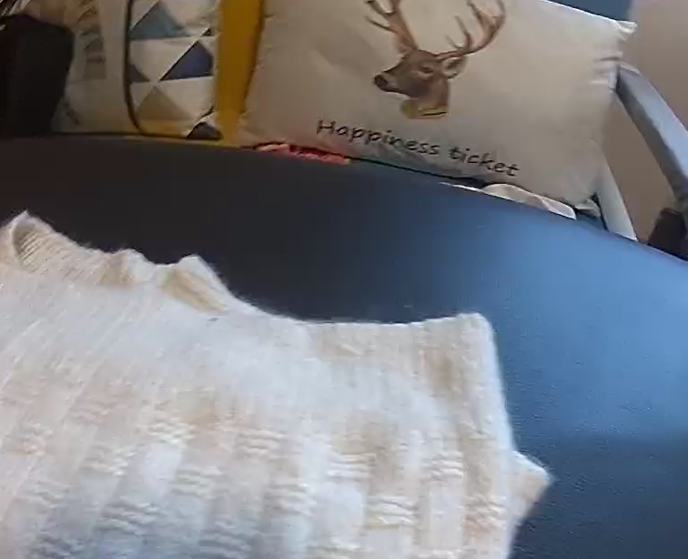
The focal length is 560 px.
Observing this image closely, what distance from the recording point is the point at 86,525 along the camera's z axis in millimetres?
149

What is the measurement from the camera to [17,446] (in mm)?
167

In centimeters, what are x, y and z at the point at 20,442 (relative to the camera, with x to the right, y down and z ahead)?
(-11.5, 5.1, 16.8)

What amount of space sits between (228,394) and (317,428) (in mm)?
35

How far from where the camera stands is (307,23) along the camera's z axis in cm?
72.8

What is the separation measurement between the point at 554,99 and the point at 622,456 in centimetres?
60.9

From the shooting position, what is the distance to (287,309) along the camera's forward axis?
0.28 m

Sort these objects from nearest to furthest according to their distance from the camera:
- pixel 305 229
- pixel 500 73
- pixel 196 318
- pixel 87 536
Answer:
pixel 87 536, pixel 196 318, pixel 305 229, pixel 500 73

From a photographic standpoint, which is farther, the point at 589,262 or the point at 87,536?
the point at 589,262

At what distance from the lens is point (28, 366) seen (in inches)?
7.79

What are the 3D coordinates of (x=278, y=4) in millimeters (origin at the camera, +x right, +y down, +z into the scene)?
(-94, -411, 747)

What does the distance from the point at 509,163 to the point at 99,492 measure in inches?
27.78

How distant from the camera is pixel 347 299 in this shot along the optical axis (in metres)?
0.29

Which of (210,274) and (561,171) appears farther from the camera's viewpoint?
(561,171)

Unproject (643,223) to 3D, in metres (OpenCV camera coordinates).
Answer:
(0.715, -0.175, 1.222)

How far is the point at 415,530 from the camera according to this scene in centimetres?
16.1

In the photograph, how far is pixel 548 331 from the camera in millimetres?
290

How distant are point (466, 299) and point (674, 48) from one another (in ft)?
3.54

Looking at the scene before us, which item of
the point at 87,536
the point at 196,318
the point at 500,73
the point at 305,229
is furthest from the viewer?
the point at 500,73

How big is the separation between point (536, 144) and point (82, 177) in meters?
0.58

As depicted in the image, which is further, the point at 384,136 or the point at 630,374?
the point at 384,136

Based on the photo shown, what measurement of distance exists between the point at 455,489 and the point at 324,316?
12.6 centimetres

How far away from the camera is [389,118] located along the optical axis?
74.2 cm
